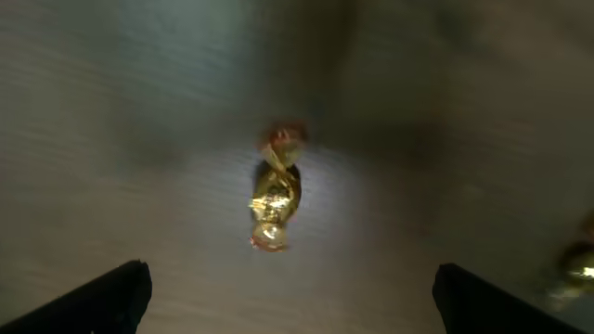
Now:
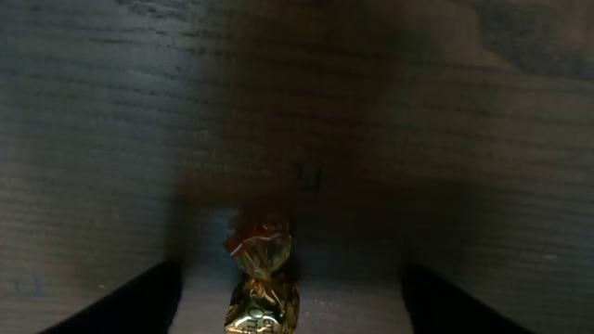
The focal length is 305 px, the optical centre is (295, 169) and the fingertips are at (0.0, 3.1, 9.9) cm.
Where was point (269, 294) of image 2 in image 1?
[283, 180]
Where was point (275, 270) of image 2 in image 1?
[288, 166]
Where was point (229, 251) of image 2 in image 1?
[259, 151]
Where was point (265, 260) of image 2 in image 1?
[285, 157]
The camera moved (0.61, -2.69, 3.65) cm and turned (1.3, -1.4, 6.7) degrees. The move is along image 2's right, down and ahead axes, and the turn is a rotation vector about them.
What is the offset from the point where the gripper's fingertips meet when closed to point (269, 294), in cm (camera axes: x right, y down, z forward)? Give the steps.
In image 1: (283, 180)
Lens distortion: small
With the camera's turn undone = (283, 180) rotated by (-1.3, 1.4, -6.7) degrees = (292, 188)
Disparity in y = 188 - 294 = -106 px
Pixels from centre = 188 - 169 = 19 px
Depth = (focal length · move down - pixels from centre · move ahead) / disparity = (305 · (-2.69) - 19 · 3.65) / (-106) = (-820.45 - 69.35) / (-106) = -889.8 / (-106) = 8.4 cm
Right of the camera = (x - centre x) · depth / focal length = (269 - 295) · 8.4 / 305 = -0.7 cm
Down from the camera = (y - centre y) · depth / focal length = (294 - 169) · 8.4 / 305 = 3.4 cm
Offset = (right, down, depth) - fingertips = (-0.7, 3.4, 8.4) - (0.0, 3.1, 9.9) = (-0.7, 0.3, -1.5) cm
Would the fingertips close on that exact spot? yes
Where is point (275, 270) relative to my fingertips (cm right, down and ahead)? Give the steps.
In image 1: (288, 166)
Lens distortion: small
With the camera's turn undone = (288, 166) rotated by (-1.3, 1.4, -6.7) degrees = (296, 173)
Disparity in y = 173 - 270 = -97 px
Pixels from centre = 173 - 169 = 4 px
Depth = (focal length · move down - pixels from centre · move ahead) / disparity = (305 · (-2.69) - 4 · 3.65) / (-97) = (-820.45 - 14.6) / (-97) = -835.05 / (-97) = 8.6 cm
Right of the camera = (x - centre x) · depth / focal length = (275 - 295) · 8.6 / 305 = -0.6 cm
Down from the camera = (y - centre y) · depth / focal length = (270 - 169) · 8.6 / 305 = 2.8 cm
Offset = (right, down, depth) - fingertips = (-0.6, 2.8, 8.6) - (0.0, 3.1, 9.9) = (-0.6, -0.3, -1.3) cm
Would the fingertips close on that exact spot? yes
